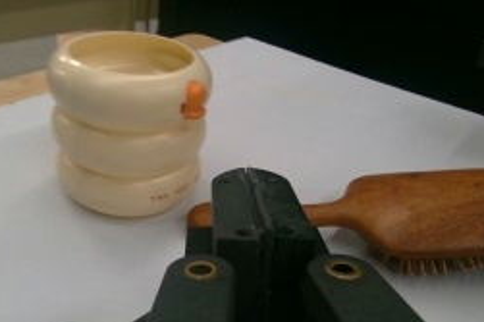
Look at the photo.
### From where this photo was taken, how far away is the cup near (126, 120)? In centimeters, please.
23.7 cm

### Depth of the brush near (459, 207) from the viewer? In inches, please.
10.2 in

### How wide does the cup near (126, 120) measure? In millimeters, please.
96 mm

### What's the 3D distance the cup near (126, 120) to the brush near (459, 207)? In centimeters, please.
21.1 cm

